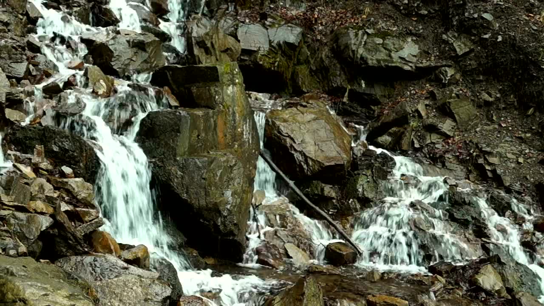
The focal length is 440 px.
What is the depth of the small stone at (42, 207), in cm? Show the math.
Edges: (27, 204), (53, 209)
Real size ≈ 30.4 cm
Size in pixels = √((53 - 27)² + (209 - 204)²) = 26 px
Depth = focal length · real size / size in pixels = 440 · 30.4 / 26 = 514.5 cm
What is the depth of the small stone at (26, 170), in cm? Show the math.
Edges: (17, 163), (34, 178)
Real size ≈ 30.1 cm
Size in pixels = √((34 - 17)² + (178 - 163)²) = 23 px
Depth = focal length · real size / size in pixels = 440 · 30.1 / 23 = 575.8 cm
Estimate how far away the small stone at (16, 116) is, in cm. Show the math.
Edges: (4, 111), (25, 119)
Real size ≈ 36.2 cm
Size in pixels = √((25 - 4)² + (119 - 111)²) = 22 px
Depth = focal length · real size / size in pixels = 440 · 36.2 / 22 = 724.0 cm
